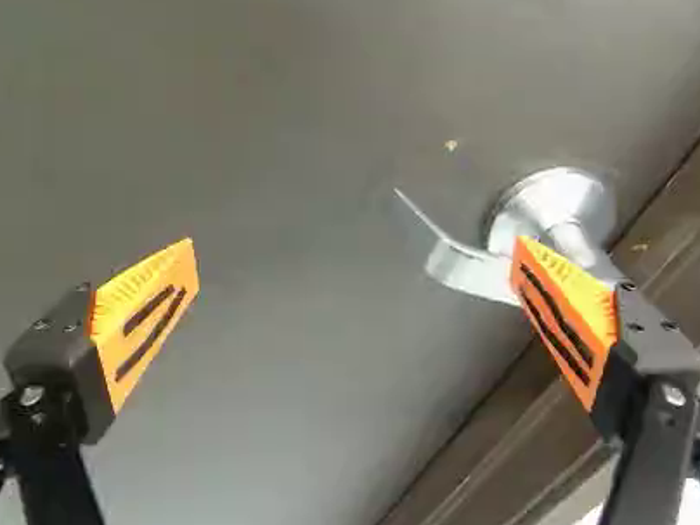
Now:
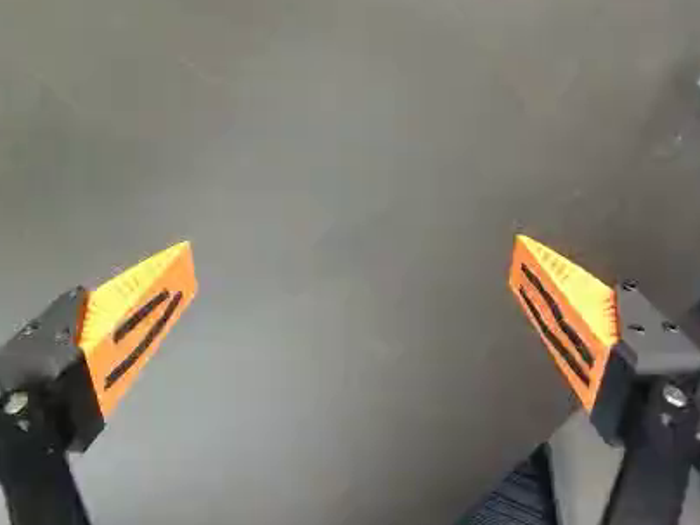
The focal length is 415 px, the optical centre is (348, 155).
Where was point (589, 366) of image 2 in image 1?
on the gripper
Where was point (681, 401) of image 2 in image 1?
on the gripper
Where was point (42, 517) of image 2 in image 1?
on the gripper
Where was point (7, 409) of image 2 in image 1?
on the gripper
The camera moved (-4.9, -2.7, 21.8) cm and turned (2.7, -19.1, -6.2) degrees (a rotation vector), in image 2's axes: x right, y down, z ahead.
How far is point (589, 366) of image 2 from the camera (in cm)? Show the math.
In image 1: it moves with the camera, so can't triangulate
Depth by eye ~ 12.4 cm
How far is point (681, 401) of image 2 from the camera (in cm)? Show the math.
In image 1: it moves with the camera, so can't triangulate
Depth by eye ~ 10.4 cm
